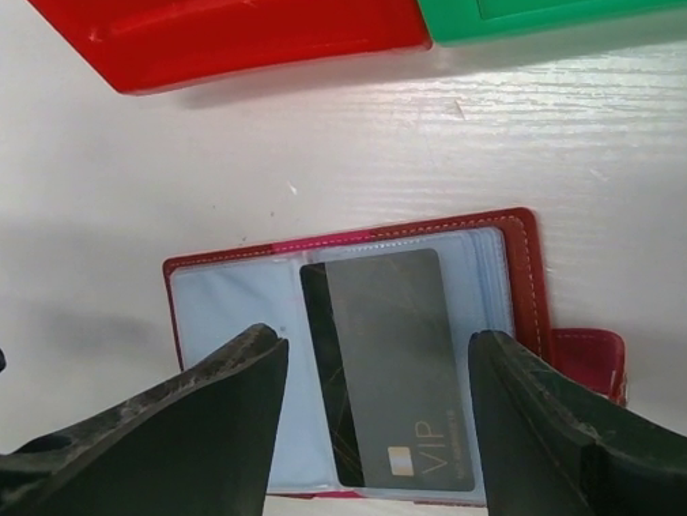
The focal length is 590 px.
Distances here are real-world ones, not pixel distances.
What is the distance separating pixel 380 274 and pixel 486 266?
37 mm

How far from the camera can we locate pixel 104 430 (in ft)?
0.267

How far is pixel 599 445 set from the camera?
7.1 centimetres

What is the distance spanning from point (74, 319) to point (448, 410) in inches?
7.57

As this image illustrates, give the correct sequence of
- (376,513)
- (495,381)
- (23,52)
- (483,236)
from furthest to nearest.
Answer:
1. (23,52)
2. (376,513)
3. (483,236)
4. (495,381)

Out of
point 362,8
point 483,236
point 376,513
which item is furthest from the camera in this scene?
point 376,513

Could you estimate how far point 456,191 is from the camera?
200mm

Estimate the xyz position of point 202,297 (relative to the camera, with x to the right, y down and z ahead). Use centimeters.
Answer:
(-5.8, 1.6, 24.7)

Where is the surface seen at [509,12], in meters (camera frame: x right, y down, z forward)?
(0.044, -0.064, 0.151)

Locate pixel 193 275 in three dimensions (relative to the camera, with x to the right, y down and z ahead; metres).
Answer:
(-0.061, 0.007, 0.247)

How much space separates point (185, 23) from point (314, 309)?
0.106 m

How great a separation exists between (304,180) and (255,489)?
0.425 feet

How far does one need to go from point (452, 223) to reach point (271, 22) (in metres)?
0.087

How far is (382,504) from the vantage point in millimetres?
230

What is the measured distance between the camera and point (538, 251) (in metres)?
0.189

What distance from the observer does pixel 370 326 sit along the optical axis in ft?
0.695

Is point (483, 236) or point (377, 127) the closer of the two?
point (483, 236)

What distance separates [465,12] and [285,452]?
0.574 ft

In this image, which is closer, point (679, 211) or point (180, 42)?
point (679, 211)

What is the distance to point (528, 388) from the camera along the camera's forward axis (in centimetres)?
9.6

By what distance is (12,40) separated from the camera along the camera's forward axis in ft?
0.940

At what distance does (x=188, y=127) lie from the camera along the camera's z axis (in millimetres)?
247

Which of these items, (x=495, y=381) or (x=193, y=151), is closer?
(x=495, y=381)
